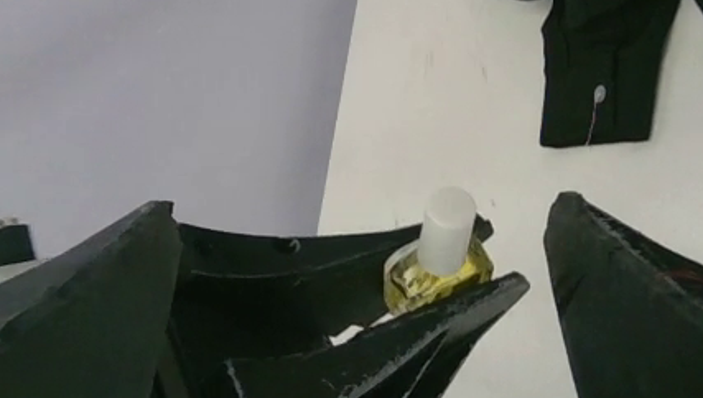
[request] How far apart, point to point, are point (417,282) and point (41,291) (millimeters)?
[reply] 163 mm
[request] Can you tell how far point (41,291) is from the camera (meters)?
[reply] 0.095 m
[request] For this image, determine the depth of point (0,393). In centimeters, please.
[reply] 8.1 cm
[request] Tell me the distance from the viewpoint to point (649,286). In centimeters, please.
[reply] 9.7 cm
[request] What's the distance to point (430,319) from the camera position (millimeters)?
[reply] 237 mm
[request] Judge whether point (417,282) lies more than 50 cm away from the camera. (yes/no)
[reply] no
